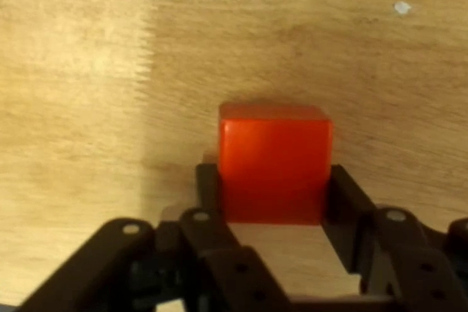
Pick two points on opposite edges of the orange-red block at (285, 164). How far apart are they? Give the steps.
Real span ≈ 3.7 cm
Endpoints: (218, 162), (330, 166)
Span in the image = √((330 − 218)² + (166 − 162)²) = 112 px
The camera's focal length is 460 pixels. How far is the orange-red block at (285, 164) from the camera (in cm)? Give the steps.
Distance from the camera = focal length × real span / span in the image = 460 × 3.7 / 112 = 15.2 cm
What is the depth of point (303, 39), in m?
0.17
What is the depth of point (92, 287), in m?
0.10
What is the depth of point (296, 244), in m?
0.19
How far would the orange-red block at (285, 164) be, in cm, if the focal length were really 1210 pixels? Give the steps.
Distance from the camera = focal length × real span / span in the image = 1210 × 3.7 / 112 = 40.0 cm
